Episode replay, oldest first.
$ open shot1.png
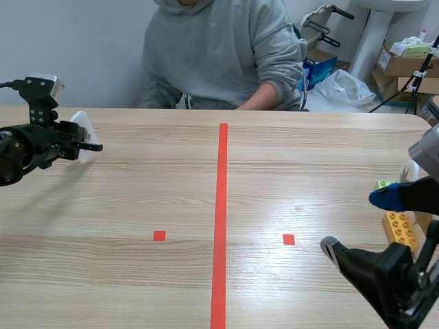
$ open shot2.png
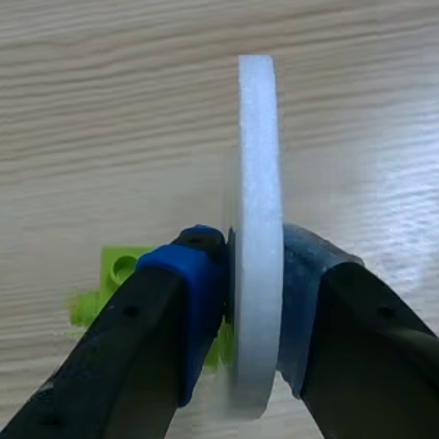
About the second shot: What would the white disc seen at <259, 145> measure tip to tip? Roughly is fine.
8 cm.
